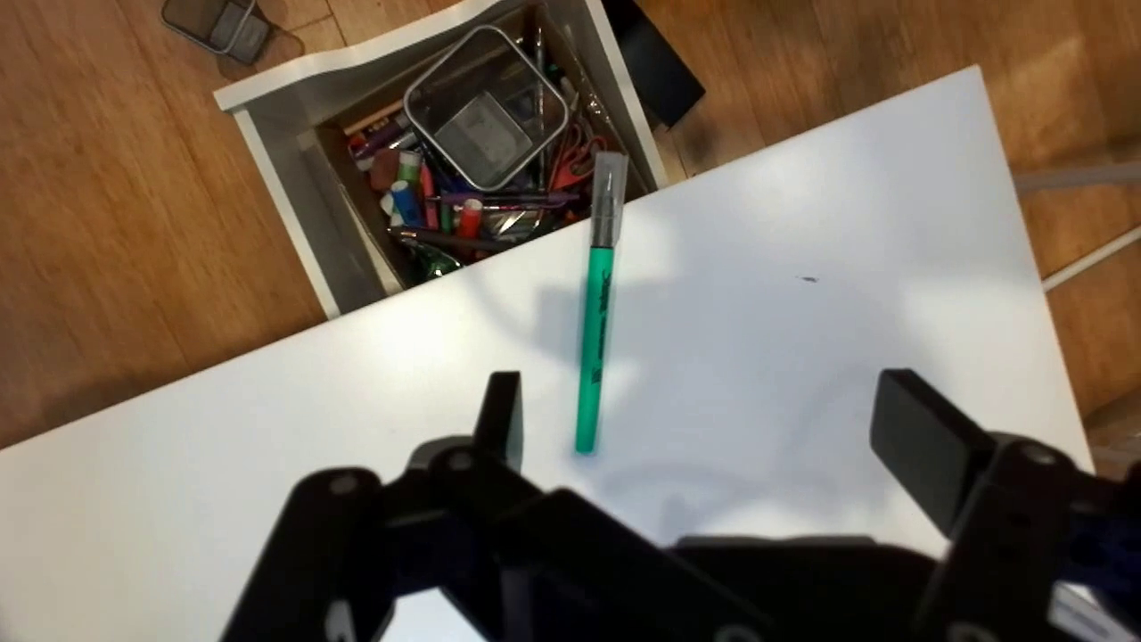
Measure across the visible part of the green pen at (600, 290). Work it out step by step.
Actual span ≈ 13.4 cm
Edge pixels: (588, 453), (611, 153)
Apparent span = √((611 - 588)² + (453 - 153)²) = 301 px
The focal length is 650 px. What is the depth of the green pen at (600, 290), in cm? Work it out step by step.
Depth = focal length · actual span / apparent span = 650 · 13.4 / 301 = 28.9 cm
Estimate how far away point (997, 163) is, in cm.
30.5
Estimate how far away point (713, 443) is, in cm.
30.9
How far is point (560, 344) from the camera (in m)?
0.300
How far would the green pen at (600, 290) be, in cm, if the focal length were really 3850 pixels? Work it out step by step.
Depth = focal length · actual span / apparent span = 3850 · 13.4 / 301 = 171.4 cm
